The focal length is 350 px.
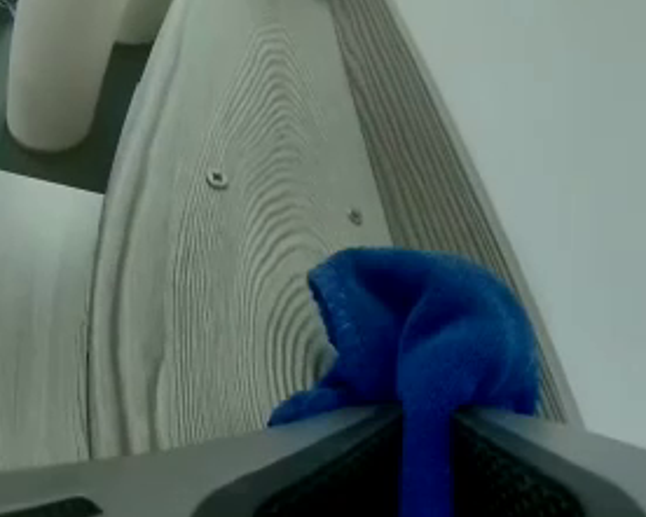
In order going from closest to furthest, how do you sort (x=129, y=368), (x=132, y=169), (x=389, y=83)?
(x=129, y=368) < (x=132, y=169) < (x=389, y=83)

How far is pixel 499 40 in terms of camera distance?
0.160 meters

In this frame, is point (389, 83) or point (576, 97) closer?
point (576, 97)

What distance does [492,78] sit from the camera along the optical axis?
162 millimetres

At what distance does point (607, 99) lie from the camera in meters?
0.111

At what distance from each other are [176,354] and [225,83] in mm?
129

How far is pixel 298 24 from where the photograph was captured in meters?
0.240

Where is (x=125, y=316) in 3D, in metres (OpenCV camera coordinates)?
(-0.056, 0.016, 0.100)

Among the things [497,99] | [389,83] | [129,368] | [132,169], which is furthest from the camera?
[389,83]

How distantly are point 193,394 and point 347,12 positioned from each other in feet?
0.988

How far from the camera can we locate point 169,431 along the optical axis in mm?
91

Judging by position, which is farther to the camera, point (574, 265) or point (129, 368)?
point (574, 265)

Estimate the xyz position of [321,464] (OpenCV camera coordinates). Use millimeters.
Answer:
(-2, 47, 76)

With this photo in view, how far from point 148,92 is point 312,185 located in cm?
8.2

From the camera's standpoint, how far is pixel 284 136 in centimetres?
17.4

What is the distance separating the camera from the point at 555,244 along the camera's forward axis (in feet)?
0.418

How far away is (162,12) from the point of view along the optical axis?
132.1cm

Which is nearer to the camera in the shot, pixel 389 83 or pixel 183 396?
pixel 183 396

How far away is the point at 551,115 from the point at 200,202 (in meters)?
0.157

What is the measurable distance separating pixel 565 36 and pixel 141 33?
5.692 ft

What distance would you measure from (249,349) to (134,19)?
1697 millimetres

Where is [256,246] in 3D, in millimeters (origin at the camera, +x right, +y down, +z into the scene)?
(-25, -4, 136)

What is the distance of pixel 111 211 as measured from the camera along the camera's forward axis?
10.8 centimetres
